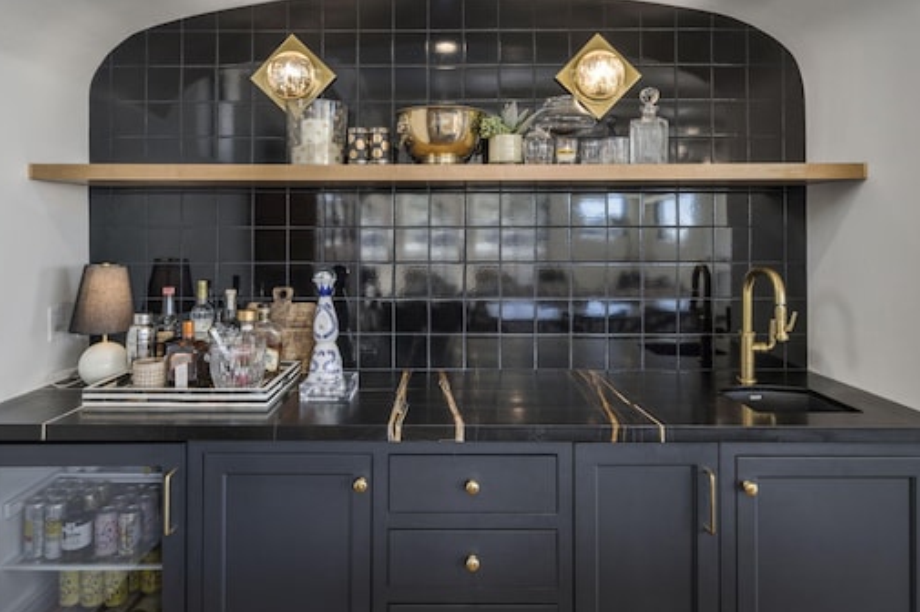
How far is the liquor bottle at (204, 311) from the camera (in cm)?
227.7
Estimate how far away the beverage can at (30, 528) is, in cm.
189.6
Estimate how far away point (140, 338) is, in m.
2.205
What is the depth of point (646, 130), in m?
2.334
